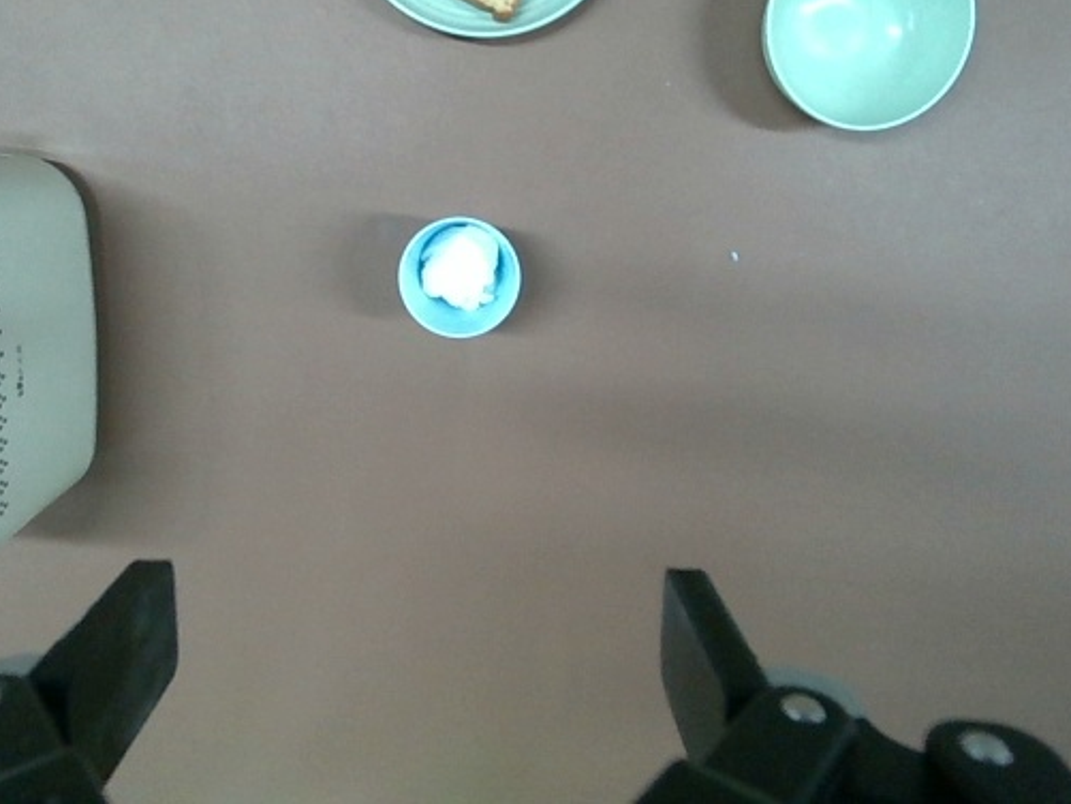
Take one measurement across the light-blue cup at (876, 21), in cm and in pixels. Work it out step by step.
Actual size ≈ 13.4 cm
Edge pixels: (764, 21), (973, 21)
Size in pixels = 973 - 764 = 209 px
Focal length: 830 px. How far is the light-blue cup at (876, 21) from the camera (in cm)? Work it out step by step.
Depth = focal length * actual size / size in pixels = 830 * 13.4 / 209 = 53.2 cm
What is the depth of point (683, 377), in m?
0.623
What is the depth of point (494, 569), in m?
0.648
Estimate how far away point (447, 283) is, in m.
0.580
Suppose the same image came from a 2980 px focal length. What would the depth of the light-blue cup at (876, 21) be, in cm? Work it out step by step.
Depth = focal length * actual size / size in pixels = 2980 * 13.4 / 209 = 191.1 cm
